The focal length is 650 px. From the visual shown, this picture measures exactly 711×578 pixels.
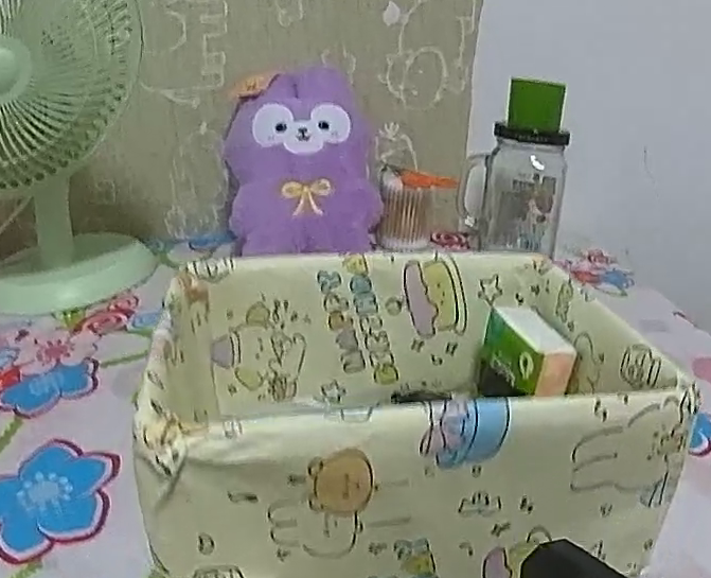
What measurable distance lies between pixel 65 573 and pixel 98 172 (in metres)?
0.516

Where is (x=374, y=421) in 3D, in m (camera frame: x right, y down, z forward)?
(0.005, 0.039, 0.188)

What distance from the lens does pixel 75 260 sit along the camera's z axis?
0.583m

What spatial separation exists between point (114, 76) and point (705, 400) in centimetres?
49.3

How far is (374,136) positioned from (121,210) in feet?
0.937

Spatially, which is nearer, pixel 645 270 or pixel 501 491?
pixel 501 491

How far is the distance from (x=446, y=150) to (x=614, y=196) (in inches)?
8.67

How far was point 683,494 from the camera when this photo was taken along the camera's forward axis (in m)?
0.303

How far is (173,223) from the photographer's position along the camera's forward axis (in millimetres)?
705

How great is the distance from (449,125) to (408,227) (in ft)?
0.457

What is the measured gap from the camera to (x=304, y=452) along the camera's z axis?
0.599 feet

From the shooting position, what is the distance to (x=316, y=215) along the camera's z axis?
0.580m

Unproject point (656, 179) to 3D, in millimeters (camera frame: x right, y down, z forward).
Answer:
(369, -153, 757)

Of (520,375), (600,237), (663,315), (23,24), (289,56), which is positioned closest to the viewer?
(520,375)

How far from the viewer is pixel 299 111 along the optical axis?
611mm

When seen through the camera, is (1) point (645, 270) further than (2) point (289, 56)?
Yes

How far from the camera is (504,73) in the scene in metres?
0.694

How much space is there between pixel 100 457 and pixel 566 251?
1.777ft

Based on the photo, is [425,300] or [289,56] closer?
[425,300]

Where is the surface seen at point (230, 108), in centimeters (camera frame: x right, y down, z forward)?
(-13.5, -19.6, 67.3)

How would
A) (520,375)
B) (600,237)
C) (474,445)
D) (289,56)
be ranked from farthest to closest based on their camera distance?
(600,237) → (289,56) → (520,375) → (474,445)

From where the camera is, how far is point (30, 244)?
0.678 meters

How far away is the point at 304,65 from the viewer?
66.7 cm
